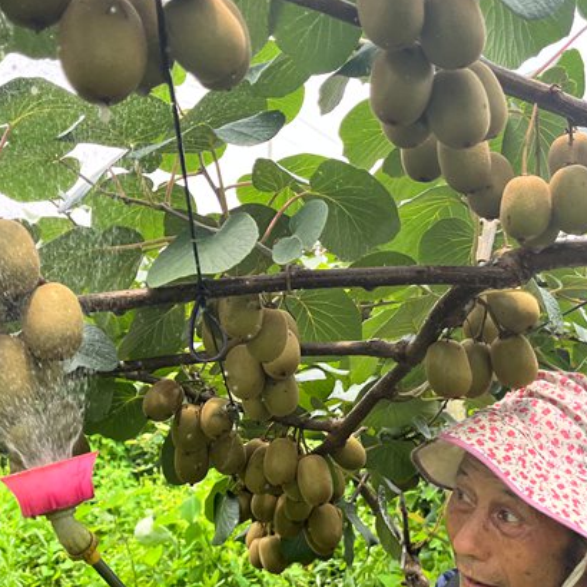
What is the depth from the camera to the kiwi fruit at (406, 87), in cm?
88.7
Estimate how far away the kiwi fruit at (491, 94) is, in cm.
98.0
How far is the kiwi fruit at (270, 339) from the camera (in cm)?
123.0
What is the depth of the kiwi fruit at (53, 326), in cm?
82.0
